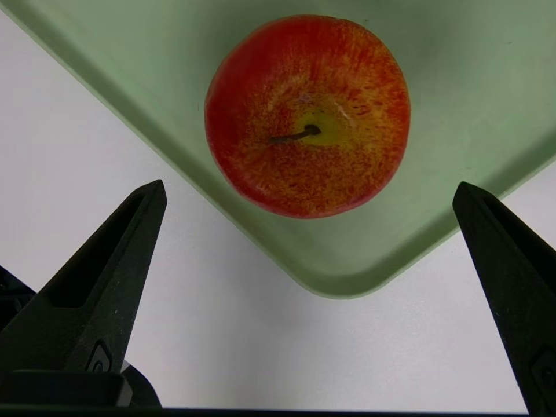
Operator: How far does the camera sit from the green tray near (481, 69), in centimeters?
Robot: around 17.8 centimeters
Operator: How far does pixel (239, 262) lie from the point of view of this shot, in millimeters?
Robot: around 227 millimeters
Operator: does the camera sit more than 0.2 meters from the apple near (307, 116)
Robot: no
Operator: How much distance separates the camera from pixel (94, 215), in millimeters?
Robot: around 223 millimeters
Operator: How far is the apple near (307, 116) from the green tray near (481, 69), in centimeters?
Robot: around 10.5 centimeters
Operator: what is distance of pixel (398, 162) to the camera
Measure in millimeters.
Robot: around 138 millimeters
